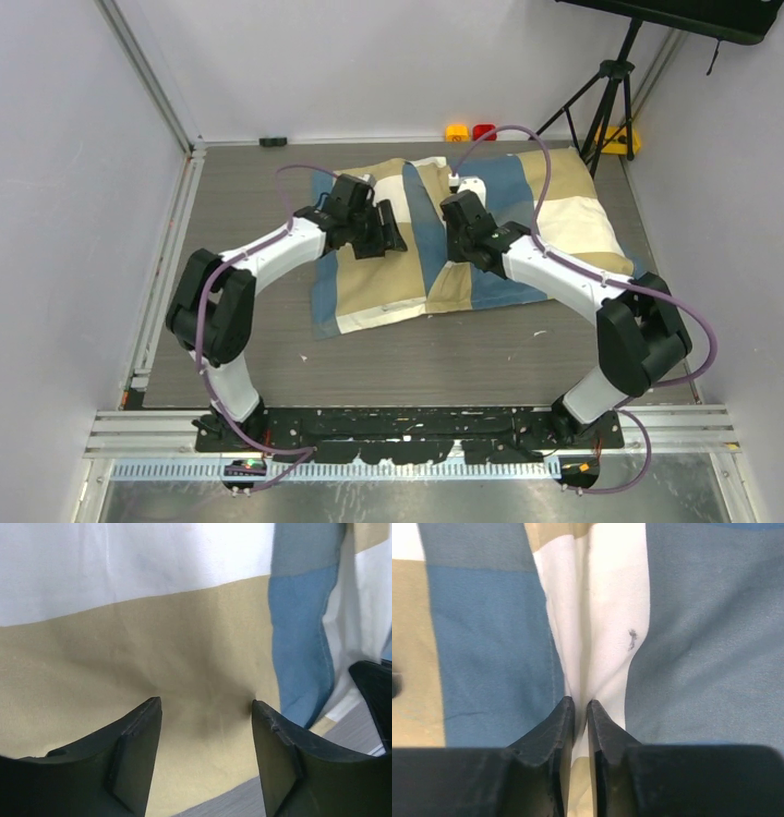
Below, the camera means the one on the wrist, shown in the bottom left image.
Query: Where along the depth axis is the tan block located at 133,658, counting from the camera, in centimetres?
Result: Roughly 13.1 centimetres.
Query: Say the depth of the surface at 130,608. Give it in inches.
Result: Roughly 4.6 inches.
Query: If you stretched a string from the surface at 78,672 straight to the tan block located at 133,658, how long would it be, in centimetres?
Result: Roughly 3.0 centimetres.
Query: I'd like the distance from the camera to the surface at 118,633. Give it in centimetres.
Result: Roughly 12.4 centimetres.
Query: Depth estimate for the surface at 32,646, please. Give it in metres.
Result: Roughly 0.125 metres.
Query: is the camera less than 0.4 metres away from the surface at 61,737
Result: Yes.
